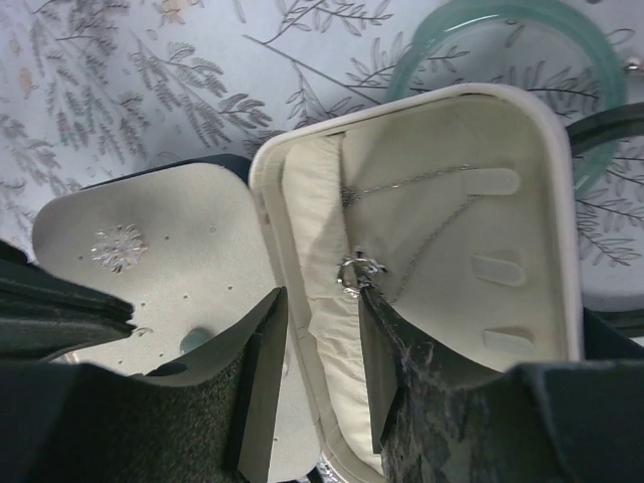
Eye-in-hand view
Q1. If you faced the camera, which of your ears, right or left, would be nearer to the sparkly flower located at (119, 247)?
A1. right

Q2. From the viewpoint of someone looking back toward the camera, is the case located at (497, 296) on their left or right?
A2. left

